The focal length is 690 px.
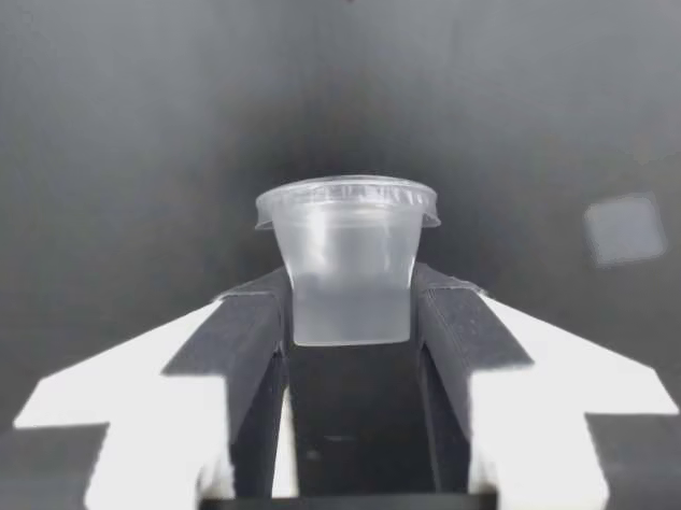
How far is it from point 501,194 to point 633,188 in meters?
0.037

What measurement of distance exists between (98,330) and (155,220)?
0.037 m

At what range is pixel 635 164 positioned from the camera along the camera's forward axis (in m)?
0.198

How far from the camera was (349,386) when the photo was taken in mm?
187

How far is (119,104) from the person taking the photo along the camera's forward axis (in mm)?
226

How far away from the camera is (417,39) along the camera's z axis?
8.67 inches

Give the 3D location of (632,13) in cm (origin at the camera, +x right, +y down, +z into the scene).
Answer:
(9.2, -7.7, 21.3)

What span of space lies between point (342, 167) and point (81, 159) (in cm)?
8.4

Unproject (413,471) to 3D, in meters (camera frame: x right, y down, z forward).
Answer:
(0.019, 0.056, 0.178)

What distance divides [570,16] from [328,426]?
148mm

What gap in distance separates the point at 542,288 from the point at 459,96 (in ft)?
0.216

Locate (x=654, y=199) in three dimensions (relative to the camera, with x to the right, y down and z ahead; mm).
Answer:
(90, -16, 193)

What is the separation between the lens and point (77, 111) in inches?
8.95

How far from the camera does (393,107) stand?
213 millimetres

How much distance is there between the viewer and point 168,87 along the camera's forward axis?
0.226m

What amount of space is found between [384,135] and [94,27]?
0.110 meters

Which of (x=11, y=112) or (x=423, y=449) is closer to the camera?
(x=423, y=449)

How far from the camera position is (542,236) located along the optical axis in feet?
0.637

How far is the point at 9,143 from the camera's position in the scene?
0.743ft
